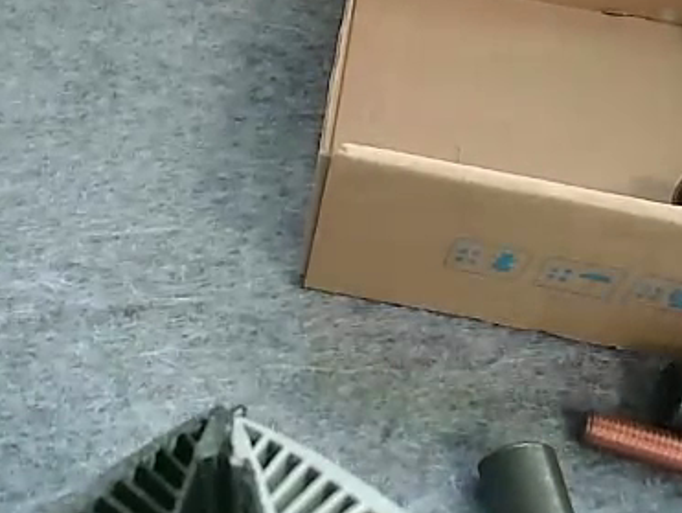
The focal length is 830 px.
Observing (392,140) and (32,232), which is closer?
(32,232)

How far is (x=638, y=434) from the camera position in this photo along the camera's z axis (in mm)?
202

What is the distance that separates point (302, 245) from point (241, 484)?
12.4 centimetres

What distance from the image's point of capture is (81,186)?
0.769ft

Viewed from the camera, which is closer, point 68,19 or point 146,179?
point 146,179

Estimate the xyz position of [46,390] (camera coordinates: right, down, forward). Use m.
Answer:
(-0.071, 0.032, 0.194)

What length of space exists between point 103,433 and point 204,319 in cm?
4.0

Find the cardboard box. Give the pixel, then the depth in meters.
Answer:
(554, 256), 0.197 meters

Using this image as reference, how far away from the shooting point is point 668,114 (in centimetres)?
28.3

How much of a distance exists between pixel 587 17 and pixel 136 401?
0.214m

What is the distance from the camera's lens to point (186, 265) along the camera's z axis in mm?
223

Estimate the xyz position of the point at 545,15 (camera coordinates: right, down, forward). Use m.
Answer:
(0.072, -0.085, 0.306)

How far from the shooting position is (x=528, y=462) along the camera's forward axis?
0.607 feet

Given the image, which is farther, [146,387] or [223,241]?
[223,241]

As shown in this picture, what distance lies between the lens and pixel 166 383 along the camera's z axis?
7.86 inches

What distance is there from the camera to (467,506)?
19.2 cm

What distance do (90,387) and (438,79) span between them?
15.3 centimetres

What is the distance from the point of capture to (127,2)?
287 mm
